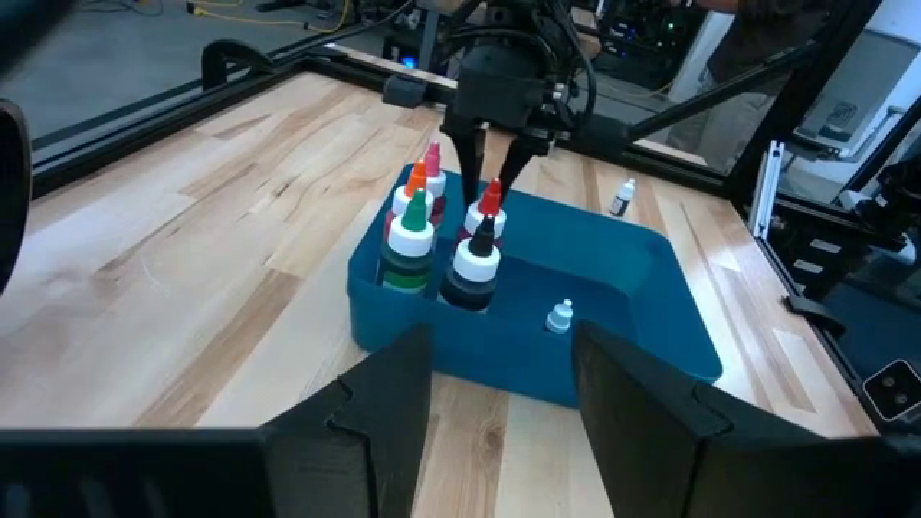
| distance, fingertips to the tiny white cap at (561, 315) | 24.7 centimetres |
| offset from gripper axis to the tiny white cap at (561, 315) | right: 6.2 centimetres, down: 10.0 centimetres |
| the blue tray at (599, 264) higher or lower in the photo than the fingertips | higher |
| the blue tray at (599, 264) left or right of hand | right |
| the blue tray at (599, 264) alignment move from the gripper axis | right: 12.3 centimetres, down: 10.3 centimetres |
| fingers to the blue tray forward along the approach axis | 33.9 centimetres |
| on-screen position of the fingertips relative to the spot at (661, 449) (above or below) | above |
